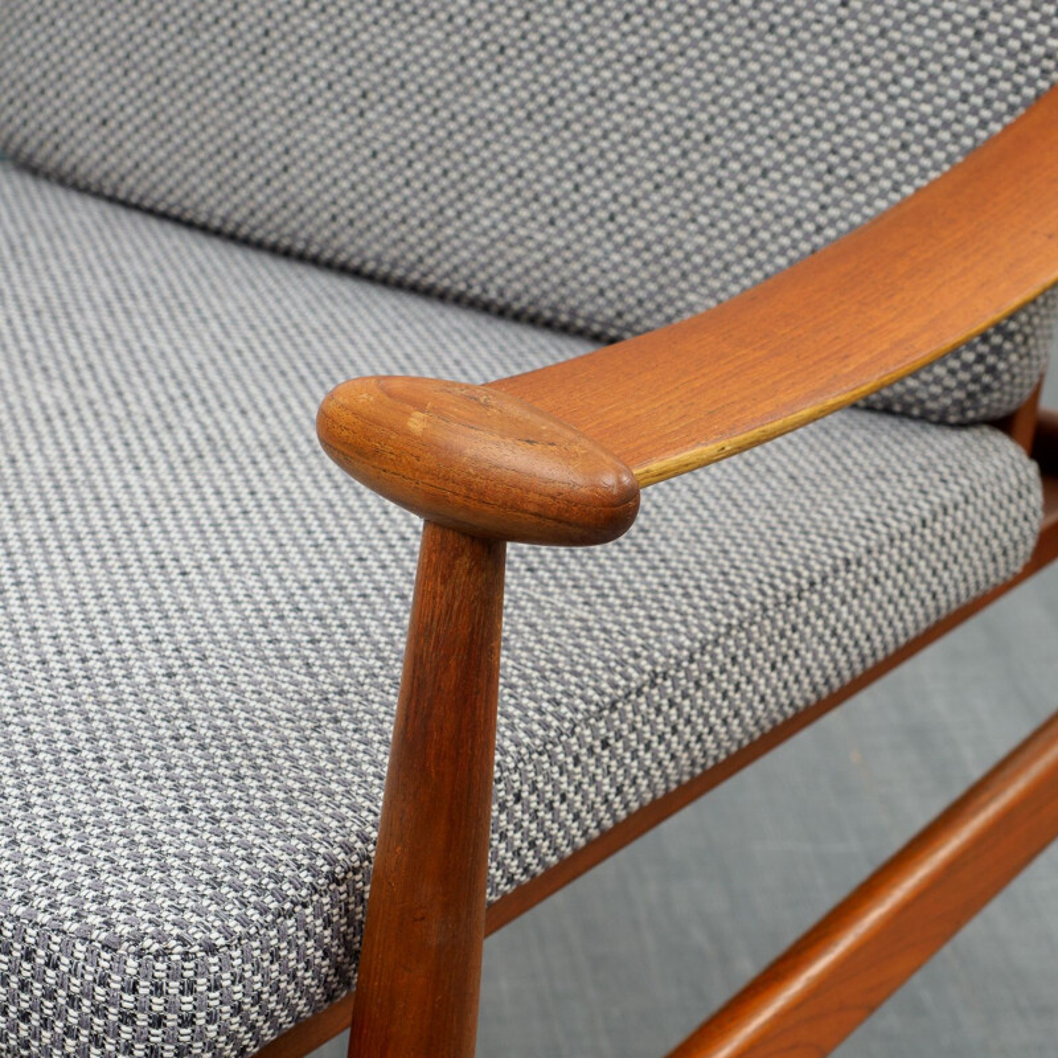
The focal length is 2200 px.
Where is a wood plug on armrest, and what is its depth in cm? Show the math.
Pixel: (478, 460)
Edges: (319, 410), (636, 511)
Size in pixels = sqrt((636 - 319)^2 + (511 - 410)^2) = 333 px
Actual size ≈ 11.5 cm
Depth = focal length * actual size / size in pixels = 2200 * 11.5 / 333 = 76.0 cm
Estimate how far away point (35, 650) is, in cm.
98.5
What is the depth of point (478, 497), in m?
0.751
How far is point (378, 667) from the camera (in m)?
0.999
